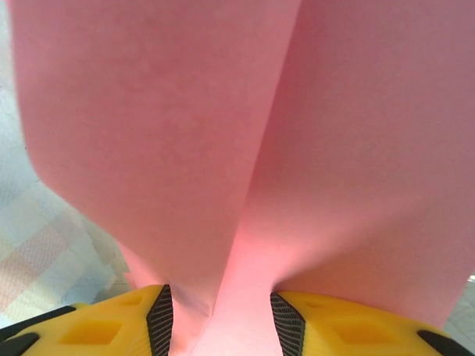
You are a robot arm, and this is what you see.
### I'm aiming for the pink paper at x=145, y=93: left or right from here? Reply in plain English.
Confirmed: left.

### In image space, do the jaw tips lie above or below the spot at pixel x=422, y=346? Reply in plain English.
In the photo, the jaw tips are above the spot at pixel x=422, y=346.

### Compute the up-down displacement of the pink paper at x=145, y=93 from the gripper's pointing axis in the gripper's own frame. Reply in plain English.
Offset is 61 mm up.

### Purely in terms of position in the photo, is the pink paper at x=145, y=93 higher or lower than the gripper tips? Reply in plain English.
The pink paper at x=145, y=93 is higher in the photo.

